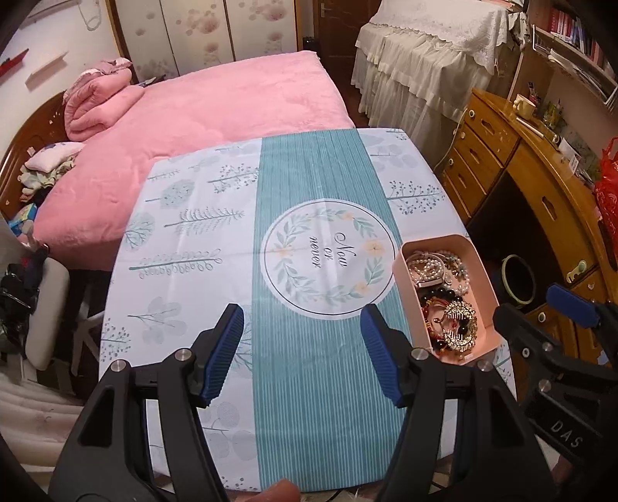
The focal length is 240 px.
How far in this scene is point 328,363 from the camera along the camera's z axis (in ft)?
0.87

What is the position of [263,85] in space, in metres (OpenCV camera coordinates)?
(-0.212, -0.844, 1.060)

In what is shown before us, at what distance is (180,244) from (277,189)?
0.20 m

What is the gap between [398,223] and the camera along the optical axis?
375 millimetres

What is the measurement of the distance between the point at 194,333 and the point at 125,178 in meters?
0.78

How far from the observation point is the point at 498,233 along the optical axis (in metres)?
0.95

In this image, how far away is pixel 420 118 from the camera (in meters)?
1.00

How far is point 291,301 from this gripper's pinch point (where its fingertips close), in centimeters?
18.9

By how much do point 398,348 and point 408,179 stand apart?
0.43 meters

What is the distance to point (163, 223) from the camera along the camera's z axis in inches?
15.92

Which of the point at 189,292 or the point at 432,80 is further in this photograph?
the point at 432,80

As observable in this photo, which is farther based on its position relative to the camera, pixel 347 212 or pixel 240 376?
pixel 347 212

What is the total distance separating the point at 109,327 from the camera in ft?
0.95

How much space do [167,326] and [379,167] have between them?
0.48 metres

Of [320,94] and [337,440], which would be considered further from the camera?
[320,94]

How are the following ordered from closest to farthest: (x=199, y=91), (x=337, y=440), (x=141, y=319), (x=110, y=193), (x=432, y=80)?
(x=337, y=440)
(x=141, y=319)
(x=110, y=193)
(x=432, y=80)
(x=199, y=91)

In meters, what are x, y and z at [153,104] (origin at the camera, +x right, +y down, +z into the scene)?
(-1.013, -0.939, 1.168)

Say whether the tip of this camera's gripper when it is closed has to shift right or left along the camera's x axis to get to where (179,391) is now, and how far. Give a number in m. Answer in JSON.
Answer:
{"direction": "left", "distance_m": 0.038}

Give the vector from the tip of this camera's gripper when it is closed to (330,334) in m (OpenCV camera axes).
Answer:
(0.036, 0.081, 0.157)

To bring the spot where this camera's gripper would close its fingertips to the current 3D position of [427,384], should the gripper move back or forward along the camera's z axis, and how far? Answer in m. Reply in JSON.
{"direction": "back", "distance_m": 0.073}

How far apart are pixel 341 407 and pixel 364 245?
0.23m

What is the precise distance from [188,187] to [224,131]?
1.551ft

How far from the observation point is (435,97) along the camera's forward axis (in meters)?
0.86

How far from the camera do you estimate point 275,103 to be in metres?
0.90

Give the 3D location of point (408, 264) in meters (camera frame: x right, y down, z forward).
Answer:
(0.156, 0.031, 0.324)

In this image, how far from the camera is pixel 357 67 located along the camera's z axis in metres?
1.87

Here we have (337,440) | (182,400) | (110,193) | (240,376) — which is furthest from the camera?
(110,193)
